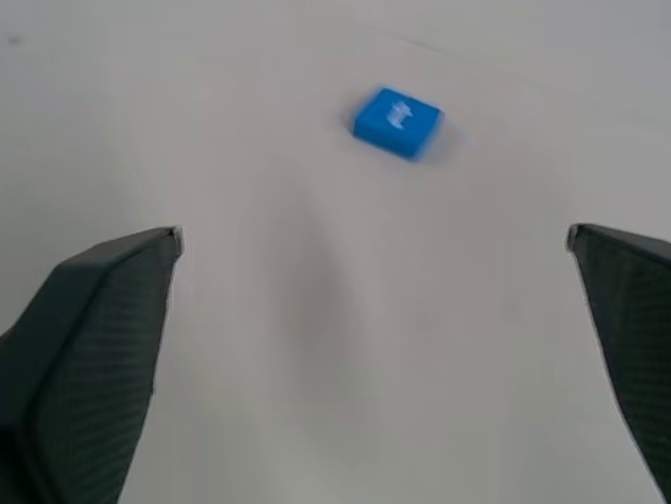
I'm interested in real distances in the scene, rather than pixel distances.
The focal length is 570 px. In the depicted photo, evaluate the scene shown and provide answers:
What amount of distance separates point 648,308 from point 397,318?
0.392ft

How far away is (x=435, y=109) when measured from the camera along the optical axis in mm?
253

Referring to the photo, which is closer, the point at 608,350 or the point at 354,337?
the point at 608,350

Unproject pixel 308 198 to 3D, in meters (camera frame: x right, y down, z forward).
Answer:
(-0.011, -0.021, 0.227)

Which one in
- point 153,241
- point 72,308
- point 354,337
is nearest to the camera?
point 72,308

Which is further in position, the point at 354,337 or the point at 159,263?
the point at 354,337

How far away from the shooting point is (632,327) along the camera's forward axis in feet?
0.270

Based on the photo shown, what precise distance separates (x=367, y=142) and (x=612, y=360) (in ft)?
0.577

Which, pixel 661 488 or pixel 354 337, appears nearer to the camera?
pixel 661 488

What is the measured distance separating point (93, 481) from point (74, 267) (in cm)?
2.6

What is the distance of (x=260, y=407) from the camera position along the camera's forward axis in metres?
0.162

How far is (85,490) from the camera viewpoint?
67 millimetres

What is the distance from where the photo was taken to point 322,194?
229 mm

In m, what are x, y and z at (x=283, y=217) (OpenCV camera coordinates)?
(-0.020, -0.013, 0.219)

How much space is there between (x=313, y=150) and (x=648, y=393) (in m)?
0.185

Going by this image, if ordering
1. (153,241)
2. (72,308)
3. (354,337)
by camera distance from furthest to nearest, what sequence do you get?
(354,337), (153,241), (72,308)

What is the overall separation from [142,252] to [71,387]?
28 mm

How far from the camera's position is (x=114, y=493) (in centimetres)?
7.6

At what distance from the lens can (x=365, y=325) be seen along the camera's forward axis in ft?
0.628

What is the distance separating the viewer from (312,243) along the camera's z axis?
213 millimetres

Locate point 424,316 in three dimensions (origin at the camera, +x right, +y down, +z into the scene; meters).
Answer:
(0.030, 0.022, 0.194)

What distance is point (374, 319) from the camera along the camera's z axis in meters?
0.194
